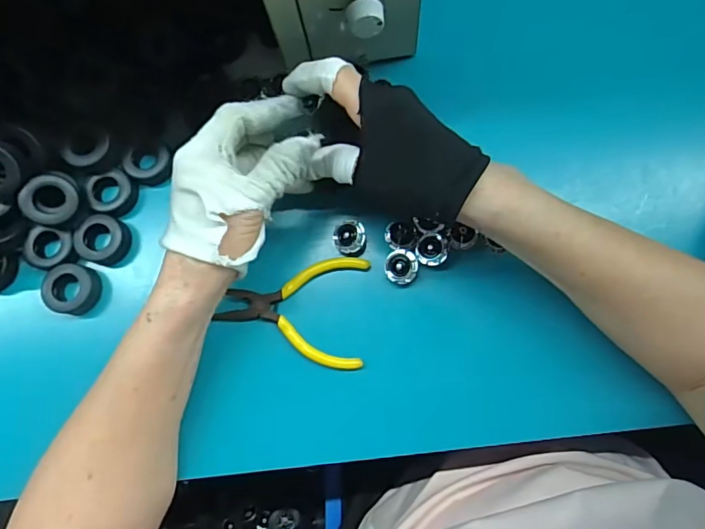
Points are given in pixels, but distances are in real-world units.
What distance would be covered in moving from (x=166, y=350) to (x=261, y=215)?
10.1cm

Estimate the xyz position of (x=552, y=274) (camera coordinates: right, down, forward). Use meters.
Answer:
(0.131, 0.006, 0.309)

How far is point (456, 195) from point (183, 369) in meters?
0.206

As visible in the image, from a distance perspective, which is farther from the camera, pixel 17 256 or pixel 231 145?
pixel 17 256

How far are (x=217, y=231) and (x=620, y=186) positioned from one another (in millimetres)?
308

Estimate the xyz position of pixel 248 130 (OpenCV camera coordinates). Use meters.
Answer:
(-0.067, -0.087, 0.321)

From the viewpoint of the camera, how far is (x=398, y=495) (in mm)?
464

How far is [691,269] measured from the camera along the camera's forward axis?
268 mm

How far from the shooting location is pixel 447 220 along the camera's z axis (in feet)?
0.944

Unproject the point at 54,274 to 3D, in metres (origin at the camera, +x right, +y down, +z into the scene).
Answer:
(-0.218, 0.007, 0.375)

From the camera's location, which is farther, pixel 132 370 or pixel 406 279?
pixel 406 279

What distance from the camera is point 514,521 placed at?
31.6 centimetres

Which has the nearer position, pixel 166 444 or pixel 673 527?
pixel 673 527

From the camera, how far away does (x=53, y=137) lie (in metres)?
0.375

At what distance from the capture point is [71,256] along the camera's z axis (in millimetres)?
382

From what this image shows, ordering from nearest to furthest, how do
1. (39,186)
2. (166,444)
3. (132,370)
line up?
(132,370) < (166,444) < (39,186)

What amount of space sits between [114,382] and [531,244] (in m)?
0.265

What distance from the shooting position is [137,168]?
15.36 inches

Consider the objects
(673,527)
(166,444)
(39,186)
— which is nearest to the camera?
(673,527)

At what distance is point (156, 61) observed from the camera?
15.38 inches

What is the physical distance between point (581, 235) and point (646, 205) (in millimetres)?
119

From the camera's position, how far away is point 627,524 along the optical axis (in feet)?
0.877

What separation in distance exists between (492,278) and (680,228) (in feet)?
0.499
